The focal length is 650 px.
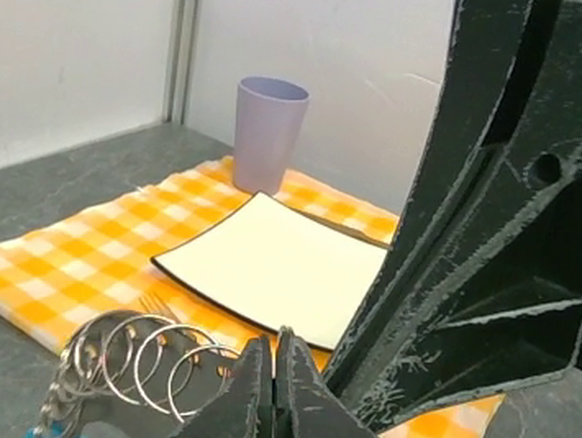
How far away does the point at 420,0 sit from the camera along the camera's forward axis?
786mm

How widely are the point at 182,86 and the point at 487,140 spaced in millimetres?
868

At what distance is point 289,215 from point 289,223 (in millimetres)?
16

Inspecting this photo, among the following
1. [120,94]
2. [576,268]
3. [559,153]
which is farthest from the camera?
[120,94]

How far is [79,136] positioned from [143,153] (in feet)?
0.29

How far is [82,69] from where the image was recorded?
83.1 cm

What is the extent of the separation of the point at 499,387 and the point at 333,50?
734mm

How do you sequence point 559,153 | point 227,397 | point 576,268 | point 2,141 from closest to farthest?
1. point 227,397
2. point 559,153
3. point 576,268
4. point 2,141

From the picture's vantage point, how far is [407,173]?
0.86 meters

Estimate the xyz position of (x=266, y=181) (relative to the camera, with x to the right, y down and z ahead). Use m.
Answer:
(-0.030, -0.045, 0.792)

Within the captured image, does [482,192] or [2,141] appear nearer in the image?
[482,192]

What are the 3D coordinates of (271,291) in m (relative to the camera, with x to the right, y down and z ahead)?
(-0.018, 0.067, 0.594)

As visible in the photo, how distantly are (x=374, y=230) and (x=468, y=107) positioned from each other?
605mm

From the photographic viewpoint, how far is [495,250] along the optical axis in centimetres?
15.4

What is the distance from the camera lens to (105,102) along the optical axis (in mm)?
886

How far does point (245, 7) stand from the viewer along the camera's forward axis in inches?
35.66

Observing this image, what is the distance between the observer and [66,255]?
1.965ft

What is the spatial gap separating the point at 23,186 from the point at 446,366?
2.100 feet

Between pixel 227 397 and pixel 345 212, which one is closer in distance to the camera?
pixel 227 397

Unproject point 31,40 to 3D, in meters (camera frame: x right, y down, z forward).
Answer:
(-0.297, -0.204, 0.749)

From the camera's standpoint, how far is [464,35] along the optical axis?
0.17m

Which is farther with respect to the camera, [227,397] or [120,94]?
[120,94]

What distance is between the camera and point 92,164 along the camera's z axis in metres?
0.79
